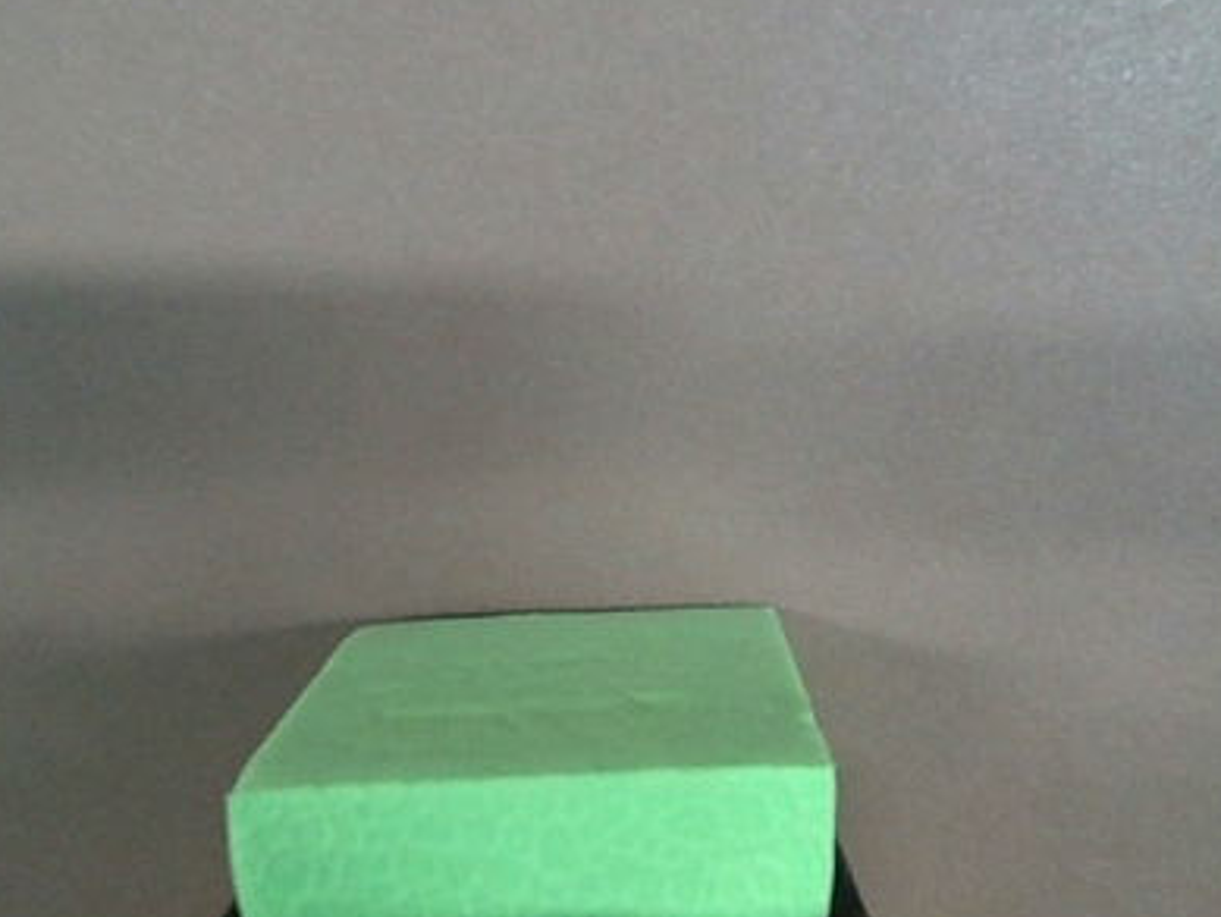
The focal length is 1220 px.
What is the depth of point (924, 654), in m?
0.178
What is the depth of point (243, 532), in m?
0.179
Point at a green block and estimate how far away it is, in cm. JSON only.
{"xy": [532, 843], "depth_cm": 11.9}
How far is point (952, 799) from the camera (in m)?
0.181
